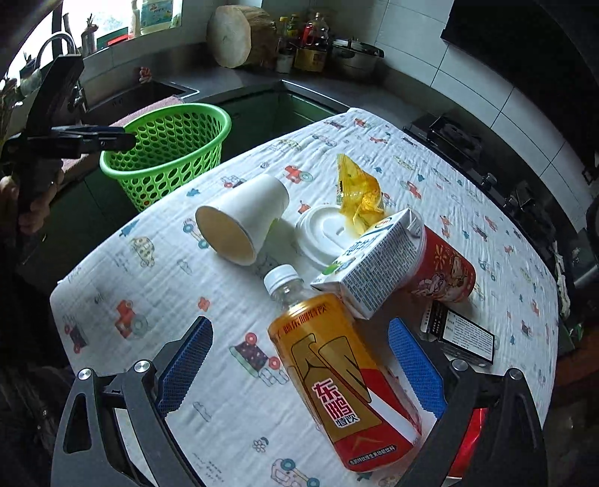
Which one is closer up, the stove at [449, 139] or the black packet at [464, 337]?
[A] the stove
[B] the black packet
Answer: [B]
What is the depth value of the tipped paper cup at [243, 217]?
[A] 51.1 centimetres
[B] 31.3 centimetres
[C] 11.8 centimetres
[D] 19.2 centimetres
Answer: [D]
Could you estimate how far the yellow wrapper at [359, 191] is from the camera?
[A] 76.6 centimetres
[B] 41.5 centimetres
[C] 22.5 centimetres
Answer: [C]
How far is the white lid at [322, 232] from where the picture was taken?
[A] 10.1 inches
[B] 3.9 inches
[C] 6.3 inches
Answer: [A]
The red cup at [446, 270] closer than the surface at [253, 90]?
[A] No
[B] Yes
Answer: [B]
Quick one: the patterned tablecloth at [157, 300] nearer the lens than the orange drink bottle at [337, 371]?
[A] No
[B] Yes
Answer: [A]
